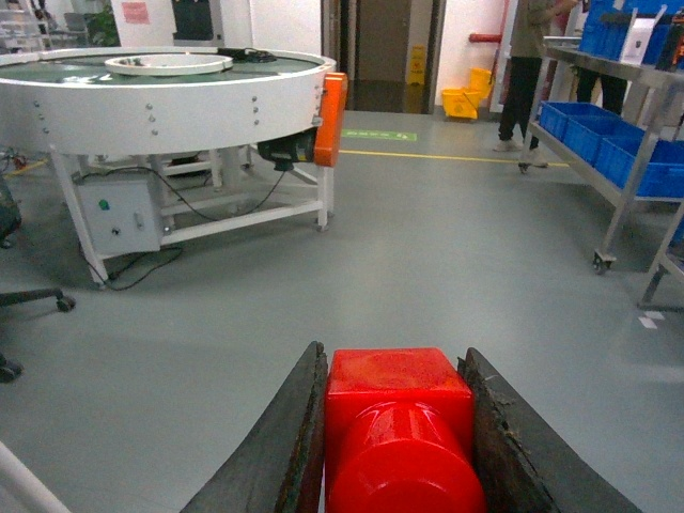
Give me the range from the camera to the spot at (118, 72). Measured from the camera, the spot at (118, 72) is 6 ft away.
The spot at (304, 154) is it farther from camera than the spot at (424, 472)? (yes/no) yes
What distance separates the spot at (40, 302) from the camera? The distance between the lens and the spot at (40, 302) is 6 ft.
